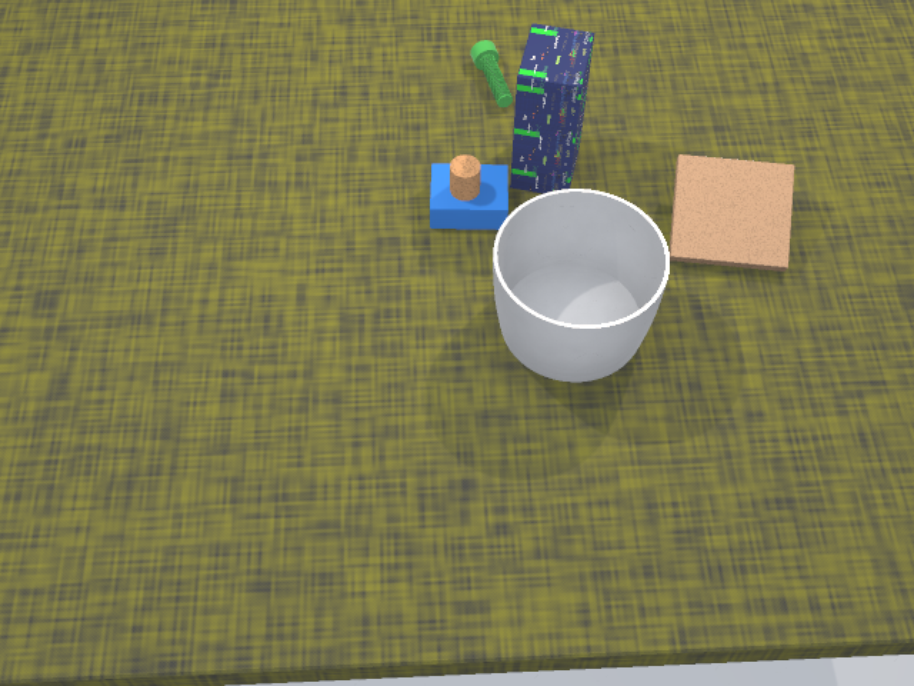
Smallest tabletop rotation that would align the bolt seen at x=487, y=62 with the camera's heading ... 17 degrees
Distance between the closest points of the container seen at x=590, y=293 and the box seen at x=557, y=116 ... 6.6cm
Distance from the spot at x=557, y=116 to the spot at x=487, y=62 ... 17.8cm
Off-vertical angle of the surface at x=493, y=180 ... 90 degrees
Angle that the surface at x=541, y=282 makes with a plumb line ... 90 degrees
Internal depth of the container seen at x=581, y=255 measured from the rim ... 8.4cm
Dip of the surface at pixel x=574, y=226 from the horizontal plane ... 85 degrees
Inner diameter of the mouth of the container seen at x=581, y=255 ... 12.9cm
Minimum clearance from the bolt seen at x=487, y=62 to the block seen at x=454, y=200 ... 9.0cm
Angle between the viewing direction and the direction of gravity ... 34 degrees
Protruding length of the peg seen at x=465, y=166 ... 3.0cm
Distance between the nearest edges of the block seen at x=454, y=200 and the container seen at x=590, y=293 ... 4.6cm
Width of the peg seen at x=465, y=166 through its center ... 2.6cm
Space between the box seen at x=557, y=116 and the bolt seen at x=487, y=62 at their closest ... 3.6cm
